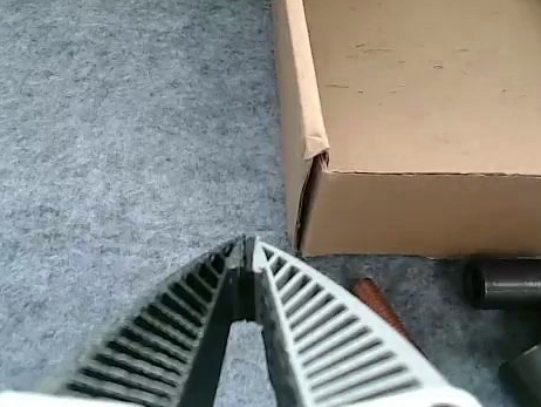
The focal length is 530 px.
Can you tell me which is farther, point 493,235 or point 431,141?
point 431,141

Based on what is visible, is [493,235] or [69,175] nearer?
[493,235]

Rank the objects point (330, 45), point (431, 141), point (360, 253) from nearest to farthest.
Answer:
point (360, 253), point (431, 141), point (330, 45)

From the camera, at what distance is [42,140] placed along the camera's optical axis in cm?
22.6

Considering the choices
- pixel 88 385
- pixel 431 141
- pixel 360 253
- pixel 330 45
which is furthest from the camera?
pixel 330 45

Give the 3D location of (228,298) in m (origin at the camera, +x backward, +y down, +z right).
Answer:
(-0.117, 0.021, -0.009)

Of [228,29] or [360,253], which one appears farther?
[228,29]

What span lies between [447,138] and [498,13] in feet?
0.301

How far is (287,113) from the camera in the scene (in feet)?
0.624

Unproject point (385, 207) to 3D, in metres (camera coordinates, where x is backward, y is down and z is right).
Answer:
(-0.165, 0.001, 0.036)

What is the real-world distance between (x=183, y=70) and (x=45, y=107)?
6.4 cm

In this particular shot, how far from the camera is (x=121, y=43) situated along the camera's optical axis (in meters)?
0.256

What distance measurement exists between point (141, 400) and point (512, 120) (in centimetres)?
21.0

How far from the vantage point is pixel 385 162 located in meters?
0.222

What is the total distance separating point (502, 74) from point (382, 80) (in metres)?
0.058

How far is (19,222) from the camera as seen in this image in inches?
8.14

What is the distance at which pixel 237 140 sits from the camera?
23.0 cm

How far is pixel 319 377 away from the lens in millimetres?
85

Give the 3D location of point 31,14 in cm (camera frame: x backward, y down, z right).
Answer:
(-26.4, -9.6, -12.1)

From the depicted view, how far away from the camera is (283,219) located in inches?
8.31

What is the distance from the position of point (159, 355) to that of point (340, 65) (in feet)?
0.621

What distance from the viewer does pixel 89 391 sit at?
86mm
